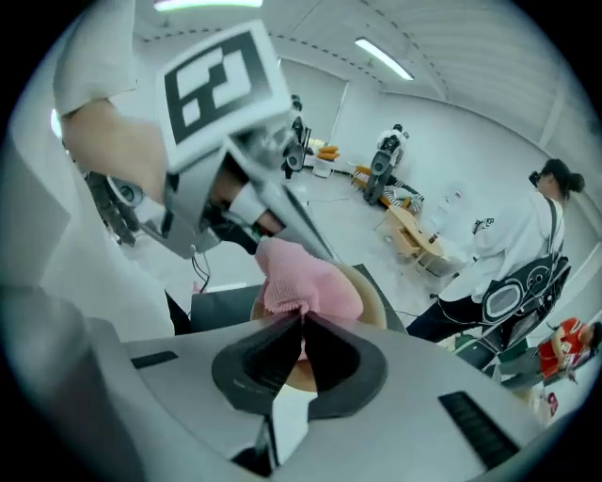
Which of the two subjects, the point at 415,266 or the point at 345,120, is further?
the point at 345,120

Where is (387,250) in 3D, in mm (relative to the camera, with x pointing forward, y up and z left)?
(1765, -128, -1123)

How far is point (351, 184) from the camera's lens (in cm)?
338.5

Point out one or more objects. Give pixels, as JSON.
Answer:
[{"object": "bowl", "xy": [369, 295]}, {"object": "pink cloth", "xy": [301, 277]}]

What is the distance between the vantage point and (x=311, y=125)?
287.0cm

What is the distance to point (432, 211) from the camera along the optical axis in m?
2.065

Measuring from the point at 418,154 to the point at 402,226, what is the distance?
6.975ft

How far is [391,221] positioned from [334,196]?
4.137ft

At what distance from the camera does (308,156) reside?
329.7 centimetres

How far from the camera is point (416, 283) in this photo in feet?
4.697

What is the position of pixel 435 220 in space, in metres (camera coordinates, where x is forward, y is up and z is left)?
(1.980, 0.370, -2.350)

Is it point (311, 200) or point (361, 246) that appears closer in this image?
point (361, 246)

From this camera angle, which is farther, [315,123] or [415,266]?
[315,123]

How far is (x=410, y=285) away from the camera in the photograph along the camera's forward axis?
4.584ft

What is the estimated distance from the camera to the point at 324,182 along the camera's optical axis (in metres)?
3.093

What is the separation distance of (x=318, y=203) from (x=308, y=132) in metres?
1.902

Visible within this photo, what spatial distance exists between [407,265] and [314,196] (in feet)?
6.045

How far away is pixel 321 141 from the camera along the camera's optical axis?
322.8 centimetres
